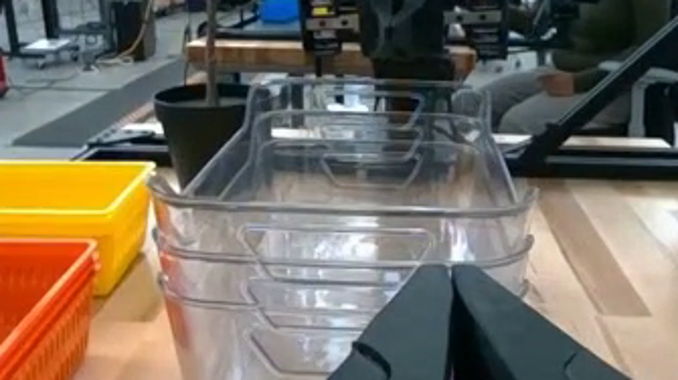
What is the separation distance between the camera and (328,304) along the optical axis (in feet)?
0.911

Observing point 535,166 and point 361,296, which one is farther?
point 535,166

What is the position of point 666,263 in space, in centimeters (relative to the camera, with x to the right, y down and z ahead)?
(28.5, 6.4, 54.5)

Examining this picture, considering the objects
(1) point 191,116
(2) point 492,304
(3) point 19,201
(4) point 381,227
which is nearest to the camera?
(2) point 492,304

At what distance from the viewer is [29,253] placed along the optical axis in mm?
427

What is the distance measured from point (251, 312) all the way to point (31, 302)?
0.712 ft

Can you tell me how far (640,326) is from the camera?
1.489 ft

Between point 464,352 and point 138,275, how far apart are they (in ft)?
1.622

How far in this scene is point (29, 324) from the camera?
0.343m

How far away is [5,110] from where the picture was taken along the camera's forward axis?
429.4 cm

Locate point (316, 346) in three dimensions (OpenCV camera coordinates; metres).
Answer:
(-0.009, 0.068, 0.286)

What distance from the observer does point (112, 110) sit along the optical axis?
426.8 cm

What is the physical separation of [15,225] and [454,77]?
37.4 centimetres

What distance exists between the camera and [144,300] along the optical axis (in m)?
0.510

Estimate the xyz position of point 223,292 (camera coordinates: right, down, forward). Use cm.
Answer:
(-4.8, 4.3, 28.2)

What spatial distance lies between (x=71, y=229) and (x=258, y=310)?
252 millimetres

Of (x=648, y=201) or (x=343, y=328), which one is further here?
(x=648, y=201)

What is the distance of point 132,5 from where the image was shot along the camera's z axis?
5105mm

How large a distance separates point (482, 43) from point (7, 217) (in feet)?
1.268

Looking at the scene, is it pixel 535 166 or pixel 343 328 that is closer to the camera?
pixel 343 328

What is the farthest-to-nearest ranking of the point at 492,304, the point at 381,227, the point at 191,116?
the point at 191,116 > the point at 381,227 > the point at 492,304

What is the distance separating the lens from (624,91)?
708mm

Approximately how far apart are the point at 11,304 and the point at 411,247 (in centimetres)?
29.4
